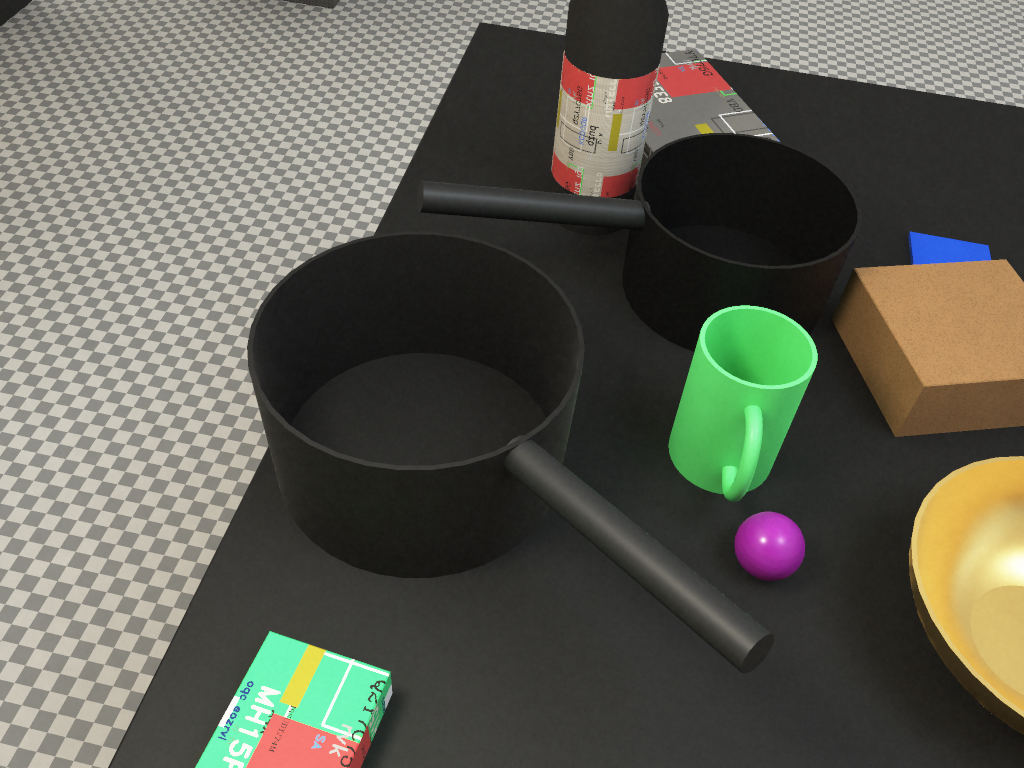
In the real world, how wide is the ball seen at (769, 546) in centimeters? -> 4.1
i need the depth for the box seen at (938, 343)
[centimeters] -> 66.7
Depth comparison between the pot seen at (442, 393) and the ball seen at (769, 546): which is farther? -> pot
